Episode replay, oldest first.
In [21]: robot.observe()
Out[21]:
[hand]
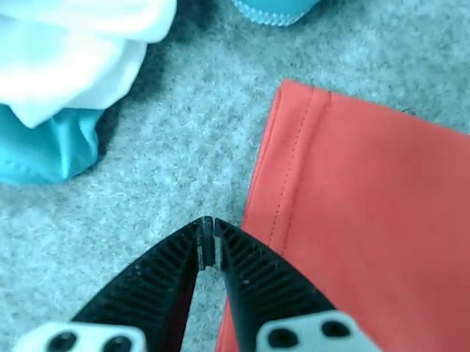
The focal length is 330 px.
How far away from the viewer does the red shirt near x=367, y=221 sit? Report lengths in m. Somewhere near 0.137 m.
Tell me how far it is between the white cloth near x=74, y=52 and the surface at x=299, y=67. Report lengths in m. approx 0.082 m
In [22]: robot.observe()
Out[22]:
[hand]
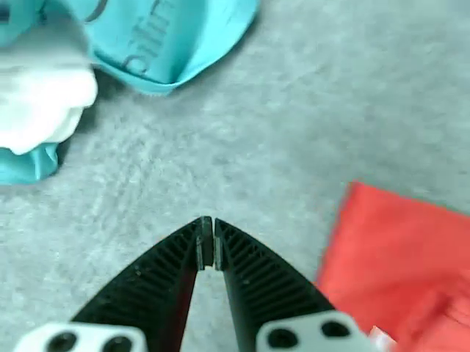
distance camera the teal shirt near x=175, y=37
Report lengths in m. 0.199 m.
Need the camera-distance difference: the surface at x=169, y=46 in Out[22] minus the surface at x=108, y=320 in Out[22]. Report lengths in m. 0.117 m.
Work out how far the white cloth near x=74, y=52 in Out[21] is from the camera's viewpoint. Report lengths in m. It's roughly 0.105 m from the lens.
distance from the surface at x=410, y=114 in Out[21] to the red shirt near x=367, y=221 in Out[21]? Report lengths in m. Around 0.047 m, point to point.
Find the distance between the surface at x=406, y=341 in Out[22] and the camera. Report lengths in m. Roughly 0.239 m.
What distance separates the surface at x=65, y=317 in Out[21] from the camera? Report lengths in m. About 0.144 m from the camera.
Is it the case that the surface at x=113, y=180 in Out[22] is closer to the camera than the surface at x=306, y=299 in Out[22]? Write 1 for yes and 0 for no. 0
